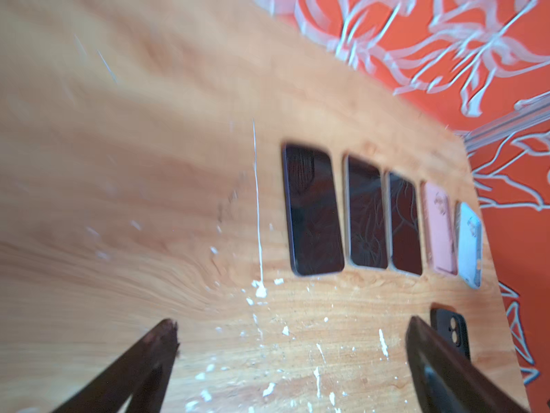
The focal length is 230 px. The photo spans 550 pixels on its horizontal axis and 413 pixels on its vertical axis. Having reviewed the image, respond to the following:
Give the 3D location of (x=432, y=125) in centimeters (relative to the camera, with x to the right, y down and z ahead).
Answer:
(36.2, -17.4, 50.3)

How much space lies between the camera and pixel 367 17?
36.3 cm

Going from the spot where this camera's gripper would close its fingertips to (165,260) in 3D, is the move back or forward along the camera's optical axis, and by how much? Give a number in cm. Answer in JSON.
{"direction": "forward", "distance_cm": 10.0}

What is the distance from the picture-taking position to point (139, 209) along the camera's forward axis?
0.20 metres

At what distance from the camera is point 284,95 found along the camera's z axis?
306 millimetres

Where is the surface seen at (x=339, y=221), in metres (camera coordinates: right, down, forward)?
(0.082, 0.017, 0.288)

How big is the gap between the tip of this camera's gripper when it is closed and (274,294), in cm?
14.0

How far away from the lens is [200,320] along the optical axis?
19.6 cm

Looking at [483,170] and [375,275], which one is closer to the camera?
[375,275]

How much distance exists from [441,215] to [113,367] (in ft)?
1.61

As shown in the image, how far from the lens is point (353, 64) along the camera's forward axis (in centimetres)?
43.8

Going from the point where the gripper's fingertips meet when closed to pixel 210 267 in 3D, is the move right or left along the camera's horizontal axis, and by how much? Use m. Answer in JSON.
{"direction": "left", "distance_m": 0.061}

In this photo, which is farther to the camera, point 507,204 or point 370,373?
point 507,204

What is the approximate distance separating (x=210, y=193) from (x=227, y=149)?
51mm

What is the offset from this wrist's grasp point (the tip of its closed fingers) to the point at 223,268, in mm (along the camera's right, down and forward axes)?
(-50, 5, 120)

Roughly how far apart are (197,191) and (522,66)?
63.5 cm

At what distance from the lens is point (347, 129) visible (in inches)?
13.82

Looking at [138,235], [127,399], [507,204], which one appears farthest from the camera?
[507,204]

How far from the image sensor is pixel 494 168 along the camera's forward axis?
0.56 meters

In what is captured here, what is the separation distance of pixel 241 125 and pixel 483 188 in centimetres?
66.4

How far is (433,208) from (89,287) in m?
0.48

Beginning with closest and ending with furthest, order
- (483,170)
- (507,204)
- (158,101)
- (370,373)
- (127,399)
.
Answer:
(127,399), (158,101), (370,373), (507,204), (483,170)

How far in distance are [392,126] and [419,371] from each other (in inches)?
16.48

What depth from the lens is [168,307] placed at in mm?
188

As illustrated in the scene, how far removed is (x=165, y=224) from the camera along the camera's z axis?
20.2cm

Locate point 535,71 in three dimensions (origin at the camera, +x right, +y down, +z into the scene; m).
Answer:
(0.516, -0.250, 0.419)

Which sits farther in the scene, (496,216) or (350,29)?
(496,216)
